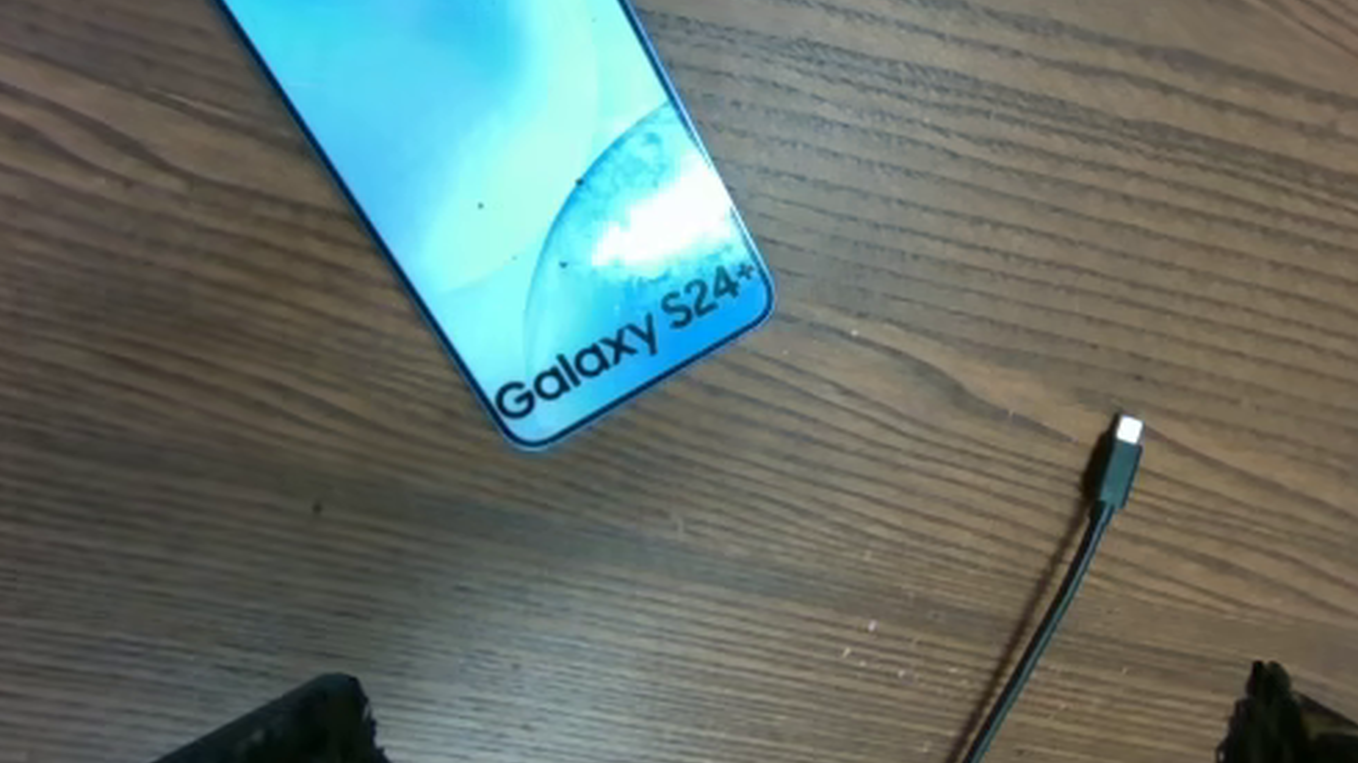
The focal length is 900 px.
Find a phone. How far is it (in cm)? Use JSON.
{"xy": [441, 26], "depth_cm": 19.0}
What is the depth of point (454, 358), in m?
0.208
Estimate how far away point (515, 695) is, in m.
0.239
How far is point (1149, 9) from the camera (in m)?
0.247
